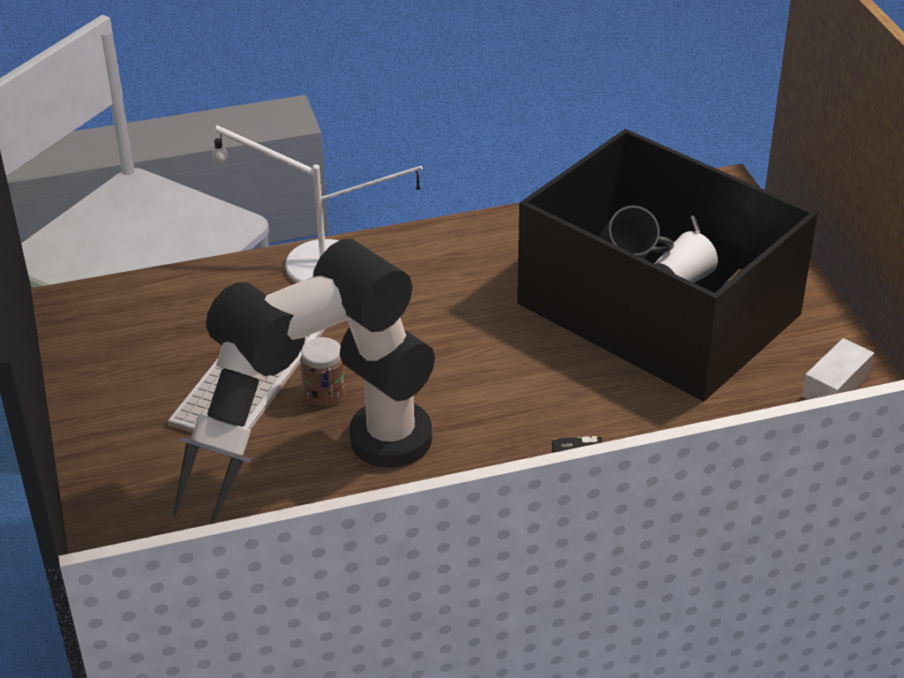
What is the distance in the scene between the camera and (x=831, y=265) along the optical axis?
3.10m

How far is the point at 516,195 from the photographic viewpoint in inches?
175.54

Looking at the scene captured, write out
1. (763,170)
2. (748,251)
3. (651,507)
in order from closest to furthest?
1. (651,507)
2. (748,251)
3. (763,170)

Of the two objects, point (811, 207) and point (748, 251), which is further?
point (811, 207)

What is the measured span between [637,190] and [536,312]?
30.9cm

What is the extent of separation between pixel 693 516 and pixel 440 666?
45.8 cm

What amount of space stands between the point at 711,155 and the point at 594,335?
1.90 m

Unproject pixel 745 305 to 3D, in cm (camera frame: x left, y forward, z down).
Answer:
(-47.9, 268.3, -5.4)

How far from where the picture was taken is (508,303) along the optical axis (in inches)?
115.19

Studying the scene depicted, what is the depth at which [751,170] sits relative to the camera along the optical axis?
453.6 centimetres

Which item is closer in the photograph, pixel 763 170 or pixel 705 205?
pixel 705 205

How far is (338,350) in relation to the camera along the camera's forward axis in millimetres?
2679

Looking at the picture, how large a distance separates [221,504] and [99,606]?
23.4 cm

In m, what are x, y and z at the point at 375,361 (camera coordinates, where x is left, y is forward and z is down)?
(0.116, 2.491, 0.034)

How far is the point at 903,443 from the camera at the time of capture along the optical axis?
252.2 centimetres

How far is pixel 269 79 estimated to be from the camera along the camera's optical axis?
16.191 ft

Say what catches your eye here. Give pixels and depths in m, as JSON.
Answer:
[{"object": "bulb", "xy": [219, 152], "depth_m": 2.861}, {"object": "mug", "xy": [636, 231], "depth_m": 2.869}]

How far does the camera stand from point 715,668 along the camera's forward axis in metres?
2.76
